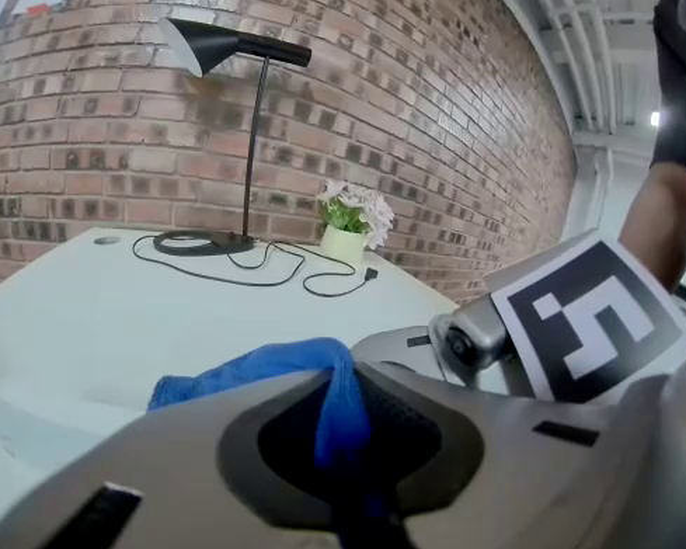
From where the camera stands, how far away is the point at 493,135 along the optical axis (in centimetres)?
76.3

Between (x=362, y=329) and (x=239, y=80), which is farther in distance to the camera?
(x=239, y=80)

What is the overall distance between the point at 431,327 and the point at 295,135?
540 mm

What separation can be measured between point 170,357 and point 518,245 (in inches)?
75.88

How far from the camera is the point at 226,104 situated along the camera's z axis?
1.183ft

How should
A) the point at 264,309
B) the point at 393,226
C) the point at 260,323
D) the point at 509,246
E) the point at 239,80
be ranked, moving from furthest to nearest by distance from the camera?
1. the point at 509,246
2. the point at 393,226
3. the point at 239,80
4. the point at 264,309
5. the point at 260,323

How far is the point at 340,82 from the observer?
438mm

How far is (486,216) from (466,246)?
206mm

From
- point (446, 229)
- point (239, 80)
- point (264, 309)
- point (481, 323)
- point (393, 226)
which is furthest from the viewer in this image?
point (446, 229)

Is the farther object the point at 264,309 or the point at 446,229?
the point at 446,229

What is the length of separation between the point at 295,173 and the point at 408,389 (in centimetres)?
54.7

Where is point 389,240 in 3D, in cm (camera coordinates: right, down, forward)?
(16.5, -11.9, 73.5)

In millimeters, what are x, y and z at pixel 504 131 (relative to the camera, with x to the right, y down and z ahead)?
(838, -727, 788)

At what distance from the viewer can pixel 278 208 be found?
0.525m

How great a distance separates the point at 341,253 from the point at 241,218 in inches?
10.62

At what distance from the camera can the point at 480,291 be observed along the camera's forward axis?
1.267 m

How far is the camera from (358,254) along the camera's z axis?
534 mm

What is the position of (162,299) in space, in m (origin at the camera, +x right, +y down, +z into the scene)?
(-0.226, 0.035, 0.217)

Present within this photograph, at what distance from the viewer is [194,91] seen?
316 mm

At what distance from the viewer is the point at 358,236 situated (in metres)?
0.510

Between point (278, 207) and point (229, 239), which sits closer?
point (229, 239)

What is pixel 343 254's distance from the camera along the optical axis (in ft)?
1.714

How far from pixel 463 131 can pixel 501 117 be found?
1.222 ft
